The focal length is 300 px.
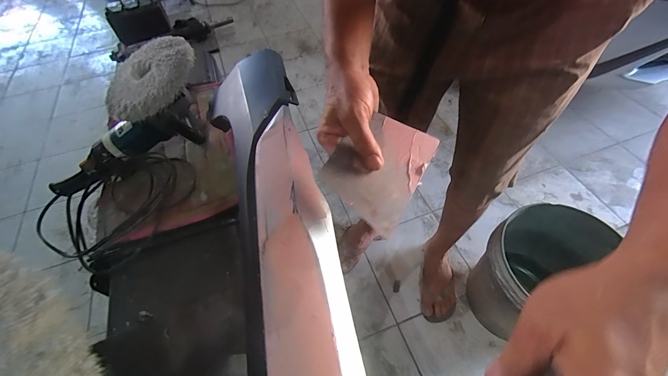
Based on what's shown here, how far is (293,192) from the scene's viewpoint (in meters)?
0.37

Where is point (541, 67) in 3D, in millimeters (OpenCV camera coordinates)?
(314, -182, 450)

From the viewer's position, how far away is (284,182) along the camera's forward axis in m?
0.38

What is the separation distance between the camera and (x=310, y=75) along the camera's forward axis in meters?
1.71

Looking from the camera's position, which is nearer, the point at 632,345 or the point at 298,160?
the point at 632,345

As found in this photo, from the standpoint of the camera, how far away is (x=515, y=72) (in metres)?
0.47

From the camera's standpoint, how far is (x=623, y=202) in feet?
3.67

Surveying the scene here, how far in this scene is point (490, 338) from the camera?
85.3cm

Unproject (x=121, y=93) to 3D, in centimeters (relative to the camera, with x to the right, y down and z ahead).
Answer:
(-47.6, -21.3, 66.8)

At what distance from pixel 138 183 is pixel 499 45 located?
0.86 m

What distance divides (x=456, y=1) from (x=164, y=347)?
60.1cm

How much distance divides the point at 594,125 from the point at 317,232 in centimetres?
165.6

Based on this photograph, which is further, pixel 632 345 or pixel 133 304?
pixel 133 304

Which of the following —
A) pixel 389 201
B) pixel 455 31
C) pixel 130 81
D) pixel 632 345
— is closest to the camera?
pixel 632 345

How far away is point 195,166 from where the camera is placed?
76.8 centimetres

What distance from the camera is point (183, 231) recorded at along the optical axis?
26.65 inches

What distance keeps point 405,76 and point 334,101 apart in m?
0.29

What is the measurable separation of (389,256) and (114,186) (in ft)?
2.80

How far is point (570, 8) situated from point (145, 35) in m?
2.58

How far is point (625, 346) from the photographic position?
6.42 inches

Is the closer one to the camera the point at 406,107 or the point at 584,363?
the point at 584,363

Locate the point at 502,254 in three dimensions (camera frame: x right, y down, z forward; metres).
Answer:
(0.381, 0.150, 0.671)

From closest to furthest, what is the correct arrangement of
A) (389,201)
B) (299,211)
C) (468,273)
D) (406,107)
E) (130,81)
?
(389,201)
(299,211)
(406,107)
(130,81)
(468,273)
